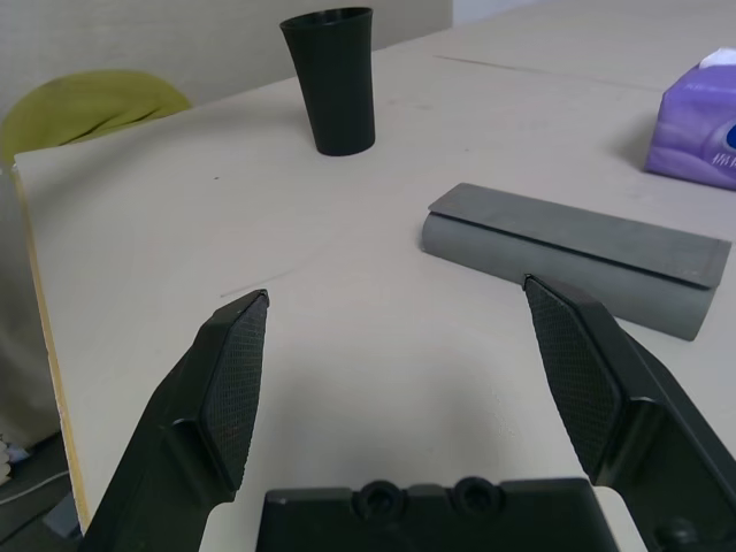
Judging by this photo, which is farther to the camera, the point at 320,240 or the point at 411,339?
the point at 320,240

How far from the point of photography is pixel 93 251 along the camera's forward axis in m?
0.364

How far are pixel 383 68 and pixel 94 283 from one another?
1.774 ft

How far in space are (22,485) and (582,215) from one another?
54.46 inches

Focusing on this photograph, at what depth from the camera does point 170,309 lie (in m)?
0.290

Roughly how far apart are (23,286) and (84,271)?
0.907 meters

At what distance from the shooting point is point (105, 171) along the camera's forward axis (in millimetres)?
496

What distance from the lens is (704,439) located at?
7.0 centimetres

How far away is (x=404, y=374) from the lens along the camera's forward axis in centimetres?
22.7

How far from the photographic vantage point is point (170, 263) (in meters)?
0.333

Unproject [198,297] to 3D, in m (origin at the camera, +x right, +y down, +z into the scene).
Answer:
(-0.108, 0.014, 0.298)

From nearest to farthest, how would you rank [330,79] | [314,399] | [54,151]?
1. [314,399]
2. [330,79]
3. [54,151]

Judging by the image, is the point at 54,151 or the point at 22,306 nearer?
the point at 54,151

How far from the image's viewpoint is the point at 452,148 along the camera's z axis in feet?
1.410

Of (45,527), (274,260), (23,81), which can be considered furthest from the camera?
(45,527)

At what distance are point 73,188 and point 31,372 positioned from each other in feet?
2.913

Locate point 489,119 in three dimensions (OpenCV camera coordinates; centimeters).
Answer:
(13.5, -16.7, 47.9)

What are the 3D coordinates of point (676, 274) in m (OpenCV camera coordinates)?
(0.153, -0.001, 0.218)

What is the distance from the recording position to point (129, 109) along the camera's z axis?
894 millimetres

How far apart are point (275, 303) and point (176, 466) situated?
0.204 metres

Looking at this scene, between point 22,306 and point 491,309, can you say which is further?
point 22,306

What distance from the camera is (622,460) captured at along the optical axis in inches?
3.28

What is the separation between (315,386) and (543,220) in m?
0.164
